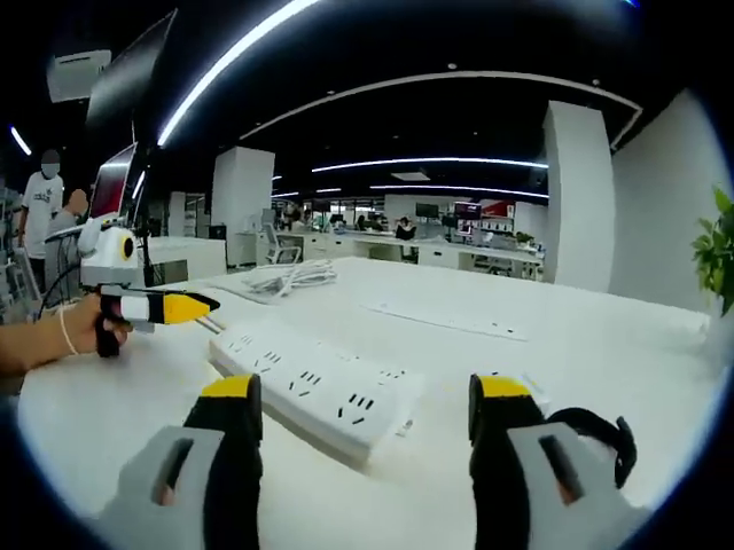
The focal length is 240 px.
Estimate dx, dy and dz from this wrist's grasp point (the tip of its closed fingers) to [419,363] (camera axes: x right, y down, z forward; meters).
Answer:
(0.048, 0.046, 0.130)

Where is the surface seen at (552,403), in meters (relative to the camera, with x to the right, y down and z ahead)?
(0.183, 0.128, 0.161)

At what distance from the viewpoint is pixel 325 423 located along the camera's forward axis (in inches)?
5.38

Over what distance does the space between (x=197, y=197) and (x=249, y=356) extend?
231.57 inches

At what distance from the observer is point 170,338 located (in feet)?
0.811

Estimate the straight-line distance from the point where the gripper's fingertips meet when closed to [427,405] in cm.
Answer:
9.6

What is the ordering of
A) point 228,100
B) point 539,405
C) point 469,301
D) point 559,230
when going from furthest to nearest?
point 228,100 > point 559,230 > point 469,301 > point 539,405

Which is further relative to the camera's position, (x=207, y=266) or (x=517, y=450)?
(x=207, y=266)

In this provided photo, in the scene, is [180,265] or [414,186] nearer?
[180,265]

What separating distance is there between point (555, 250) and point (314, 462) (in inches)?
109.78

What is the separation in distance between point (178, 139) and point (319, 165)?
10.320ft

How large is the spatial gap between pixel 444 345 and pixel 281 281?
336mm

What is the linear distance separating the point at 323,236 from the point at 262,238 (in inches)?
47.05

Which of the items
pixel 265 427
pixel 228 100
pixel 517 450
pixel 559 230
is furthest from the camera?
pixel 228 100

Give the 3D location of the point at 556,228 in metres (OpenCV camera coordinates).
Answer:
(2.038, -0.493, 1.981)

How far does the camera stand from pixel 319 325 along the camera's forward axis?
1.138 ft

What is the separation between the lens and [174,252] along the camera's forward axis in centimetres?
151.2

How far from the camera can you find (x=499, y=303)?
0.491 metres

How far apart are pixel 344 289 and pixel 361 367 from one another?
0.369 m

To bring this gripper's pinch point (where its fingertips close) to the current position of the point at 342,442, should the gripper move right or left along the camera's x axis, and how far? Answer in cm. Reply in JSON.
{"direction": "left", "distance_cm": 2.7}

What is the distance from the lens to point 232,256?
12.357 feet

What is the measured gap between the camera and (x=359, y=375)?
7.14 inches

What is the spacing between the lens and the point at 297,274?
521 millimetres

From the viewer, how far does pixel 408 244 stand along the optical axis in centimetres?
251.4

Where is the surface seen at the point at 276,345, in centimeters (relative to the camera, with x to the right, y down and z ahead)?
(-8.6, 6.8, 21.4)

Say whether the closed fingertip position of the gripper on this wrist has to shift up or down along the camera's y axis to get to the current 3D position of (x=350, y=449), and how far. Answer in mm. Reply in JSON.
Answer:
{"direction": "down", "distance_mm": 54}

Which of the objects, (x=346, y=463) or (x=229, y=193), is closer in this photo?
(x=346, y=463)
